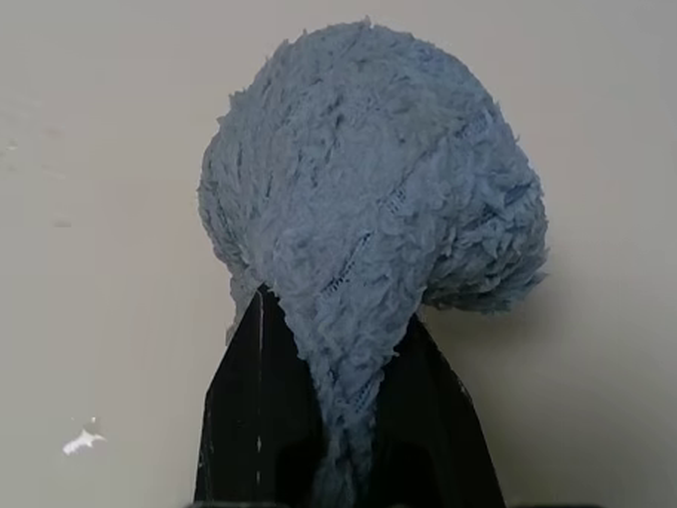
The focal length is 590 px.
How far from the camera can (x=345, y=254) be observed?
0.291 ft

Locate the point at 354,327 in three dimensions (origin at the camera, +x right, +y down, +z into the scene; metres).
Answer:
(0.002, 0.011, 0.087)

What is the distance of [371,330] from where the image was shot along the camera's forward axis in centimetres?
8.7

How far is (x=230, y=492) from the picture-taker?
7.1 centimetres

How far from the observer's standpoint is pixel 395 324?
8.8 cm

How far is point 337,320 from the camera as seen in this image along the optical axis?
0.09 m

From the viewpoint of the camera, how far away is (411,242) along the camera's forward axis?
0.09m

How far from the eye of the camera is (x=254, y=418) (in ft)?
0.26

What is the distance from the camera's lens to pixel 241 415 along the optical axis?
8.1 centimetres

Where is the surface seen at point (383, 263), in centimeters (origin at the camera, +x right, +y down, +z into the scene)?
(0.7, 0.1, 8.8)

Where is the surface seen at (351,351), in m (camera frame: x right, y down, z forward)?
(0.002, 0.014, 0.086)

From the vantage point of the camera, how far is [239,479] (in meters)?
0.07
